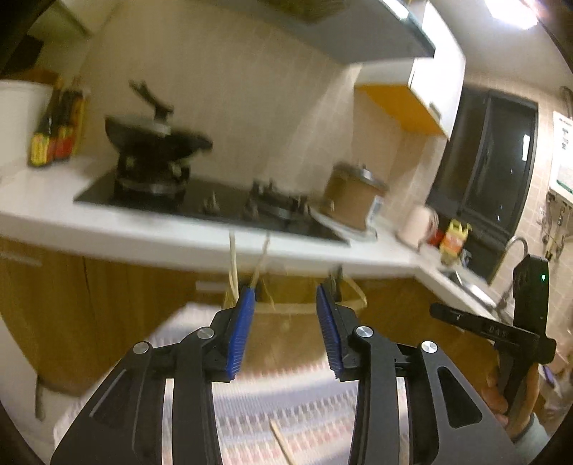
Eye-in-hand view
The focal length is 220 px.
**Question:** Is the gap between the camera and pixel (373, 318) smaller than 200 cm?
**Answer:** yes

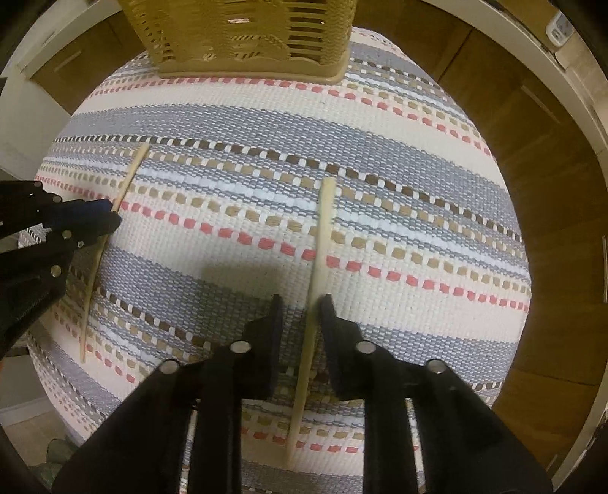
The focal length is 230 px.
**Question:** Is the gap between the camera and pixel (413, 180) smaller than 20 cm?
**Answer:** yes

